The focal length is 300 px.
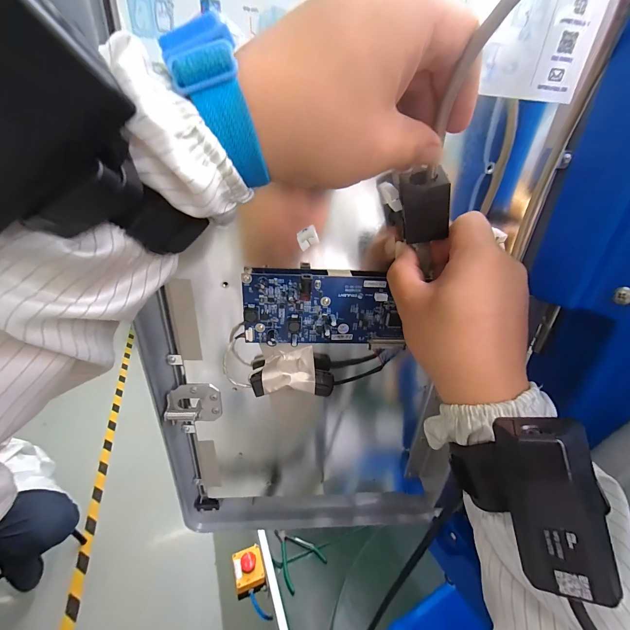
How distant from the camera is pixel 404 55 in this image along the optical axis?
0.121 metres

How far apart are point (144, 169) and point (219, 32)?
58 mm

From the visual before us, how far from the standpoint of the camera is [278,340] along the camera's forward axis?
0.921 ft

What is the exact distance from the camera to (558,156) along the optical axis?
203mm

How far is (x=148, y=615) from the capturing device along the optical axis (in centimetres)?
109.2

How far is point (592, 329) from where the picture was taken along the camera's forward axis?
21.4cm

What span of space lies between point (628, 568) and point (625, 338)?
131 mm

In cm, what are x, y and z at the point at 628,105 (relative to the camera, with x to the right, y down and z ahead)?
(17.2, -11.5, 16.7)

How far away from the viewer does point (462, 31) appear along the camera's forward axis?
129mm

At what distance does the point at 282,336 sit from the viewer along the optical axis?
0.280m

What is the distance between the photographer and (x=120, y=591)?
1.126m

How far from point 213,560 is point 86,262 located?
4.873 feet

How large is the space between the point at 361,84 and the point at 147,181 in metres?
0.090

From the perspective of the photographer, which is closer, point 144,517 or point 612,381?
point 612,381

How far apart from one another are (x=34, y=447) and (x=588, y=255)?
154.2 centimetres

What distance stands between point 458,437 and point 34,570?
1.552 meters

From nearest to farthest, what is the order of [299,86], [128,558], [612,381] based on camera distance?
1. [299,86]
2. [612,381]
3. [128,558]

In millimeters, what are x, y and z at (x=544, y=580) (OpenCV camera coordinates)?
(97, 112, 129)

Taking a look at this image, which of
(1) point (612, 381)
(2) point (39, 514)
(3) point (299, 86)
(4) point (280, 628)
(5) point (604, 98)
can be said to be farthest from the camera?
(2) point (39, 514)

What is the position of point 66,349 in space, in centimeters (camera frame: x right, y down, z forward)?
(-10.4, 1.5, 12.7)

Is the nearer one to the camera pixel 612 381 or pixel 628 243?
pixel 628 243

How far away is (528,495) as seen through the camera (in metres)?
0.129

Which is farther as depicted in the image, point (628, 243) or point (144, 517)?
point (144, 517)
